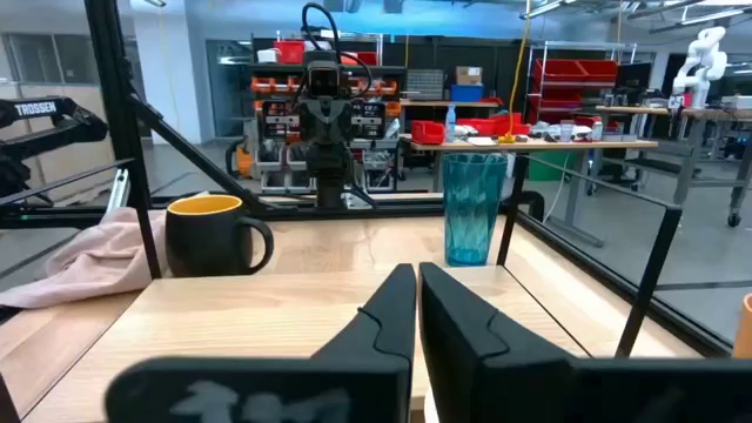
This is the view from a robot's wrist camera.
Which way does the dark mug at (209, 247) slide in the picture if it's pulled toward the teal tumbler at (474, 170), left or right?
right
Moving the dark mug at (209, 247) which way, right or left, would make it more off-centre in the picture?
left
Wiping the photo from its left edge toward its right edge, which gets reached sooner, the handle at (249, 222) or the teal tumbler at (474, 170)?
the handle
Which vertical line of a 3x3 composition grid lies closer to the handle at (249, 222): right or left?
left
